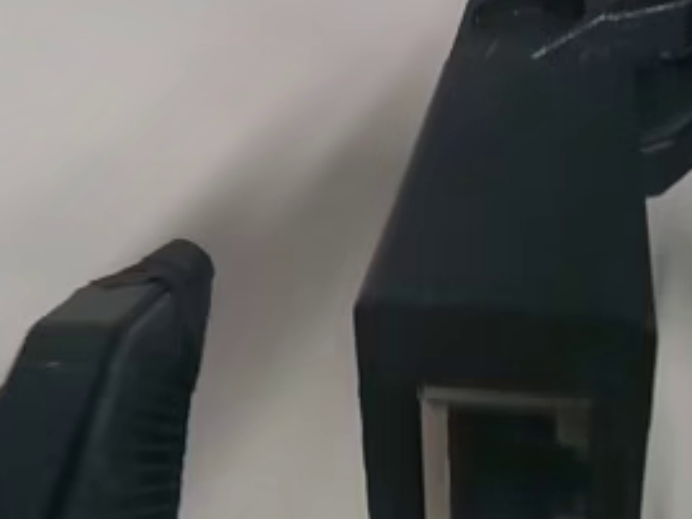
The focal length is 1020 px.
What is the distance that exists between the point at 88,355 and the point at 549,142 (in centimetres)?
4.3

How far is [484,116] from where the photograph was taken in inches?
3.59

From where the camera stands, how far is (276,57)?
0.326 metres

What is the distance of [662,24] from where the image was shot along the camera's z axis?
0.112 metres

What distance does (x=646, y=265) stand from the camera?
0.244 feet

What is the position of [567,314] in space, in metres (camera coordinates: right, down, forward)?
(0.015, 0.004, 0.070)

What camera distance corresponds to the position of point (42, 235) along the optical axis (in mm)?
229

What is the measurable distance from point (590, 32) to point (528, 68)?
10 mm

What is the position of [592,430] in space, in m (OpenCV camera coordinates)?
(0.018, 0.012, 0.073)

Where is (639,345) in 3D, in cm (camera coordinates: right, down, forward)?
(2.0, 0.6, 7.0)

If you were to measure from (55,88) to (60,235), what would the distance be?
50 mm

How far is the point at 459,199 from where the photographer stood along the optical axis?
8.1cm

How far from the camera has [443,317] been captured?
0.234 ft

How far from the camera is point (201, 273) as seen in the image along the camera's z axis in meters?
0.102

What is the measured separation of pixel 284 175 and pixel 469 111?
202mm

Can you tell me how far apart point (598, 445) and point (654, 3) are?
2.32 inches

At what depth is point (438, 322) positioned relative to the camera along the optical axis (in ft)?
0.235
